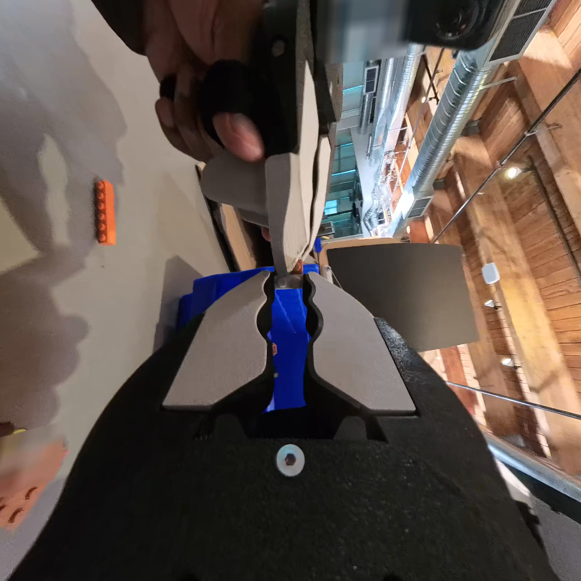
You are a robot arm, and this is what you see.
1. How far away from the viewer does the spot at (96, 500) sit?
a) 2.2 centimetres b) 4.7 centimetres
b
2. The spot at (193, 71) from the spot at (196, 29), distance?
2.2 centimetres
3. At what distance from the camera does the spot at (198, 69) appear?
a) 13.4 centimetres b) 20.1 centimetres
a
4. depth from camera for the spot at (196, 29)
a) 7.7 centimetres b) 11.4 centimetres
b
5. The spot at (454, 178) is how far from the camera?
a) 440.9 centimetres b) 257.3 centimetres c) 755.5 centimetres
a
